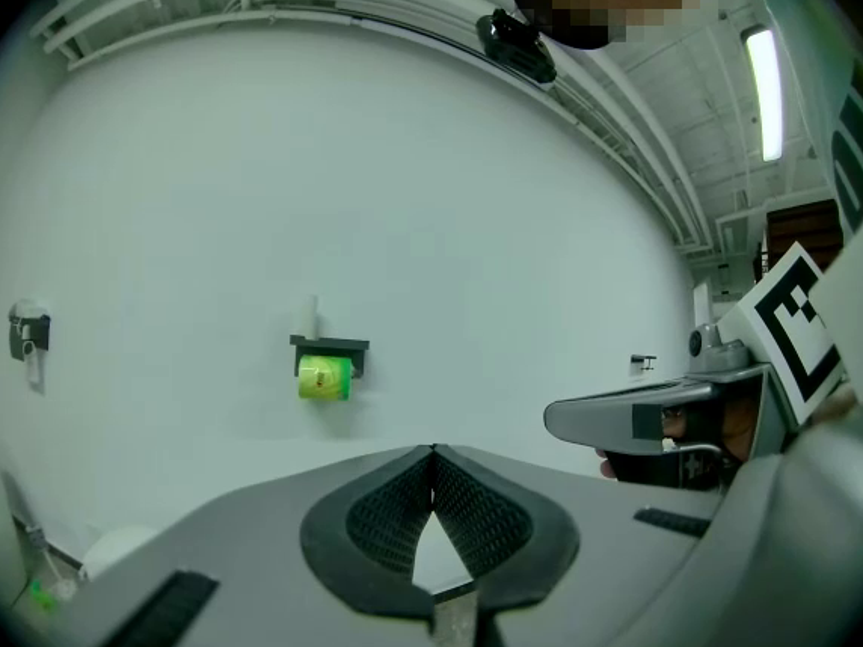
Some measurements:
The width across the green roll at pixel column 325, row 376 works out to 0.103 m.
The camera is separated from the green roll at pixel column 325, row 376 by 0.424 m.
